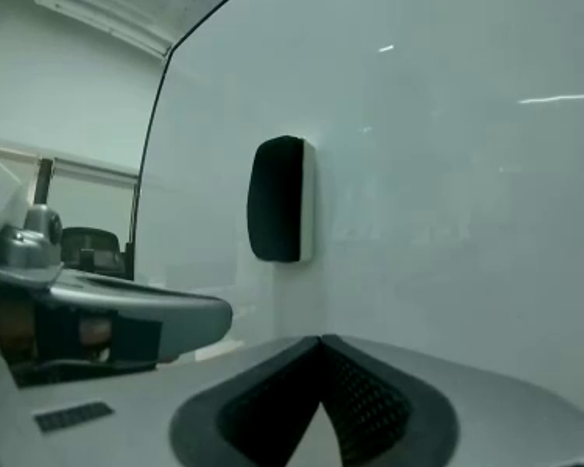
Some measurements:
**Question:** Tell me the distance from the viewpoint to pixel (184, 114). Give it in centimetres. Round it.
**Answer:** Approx. 39 centimetres.

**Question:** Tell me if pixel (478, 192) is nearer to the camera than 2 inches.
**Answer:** No.

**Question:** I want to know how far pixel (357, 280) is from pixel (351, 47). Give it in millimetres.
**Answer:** Approx. 220 millimetres.

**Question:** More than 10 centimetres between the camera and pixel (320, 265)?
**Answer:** Yes.

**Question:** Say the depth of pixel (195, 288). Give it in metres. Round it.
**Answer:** Approx. 0.31 metres.

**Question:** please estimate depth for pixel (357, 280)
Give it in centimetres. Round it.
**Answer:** Approx. 17 centimetres.

